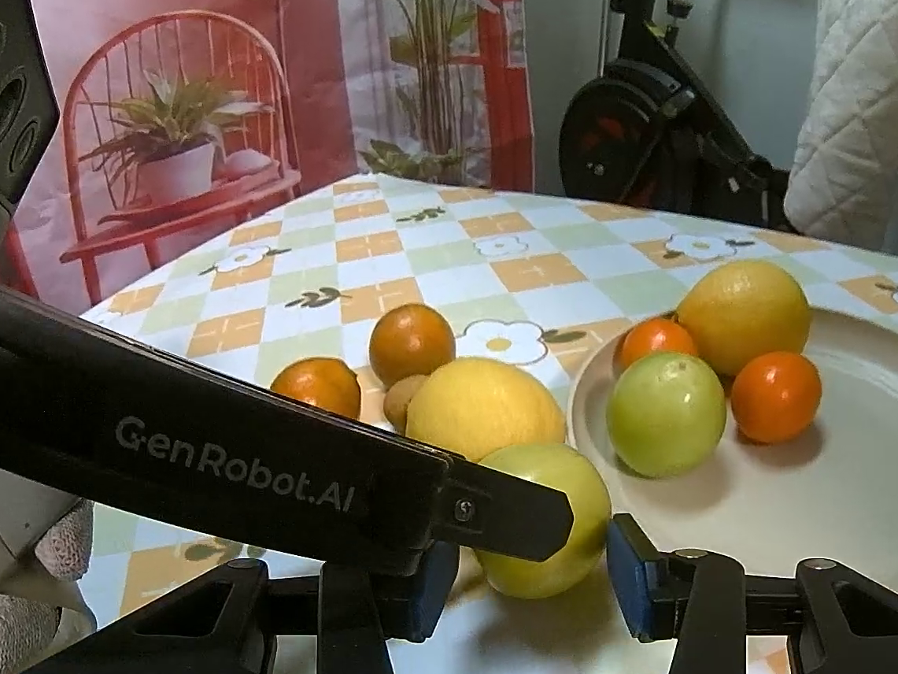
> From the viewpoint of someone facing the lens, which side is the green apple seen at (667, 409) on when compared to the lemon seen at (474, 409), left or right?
left
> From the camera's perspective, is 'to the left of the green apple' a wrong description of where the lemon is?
no
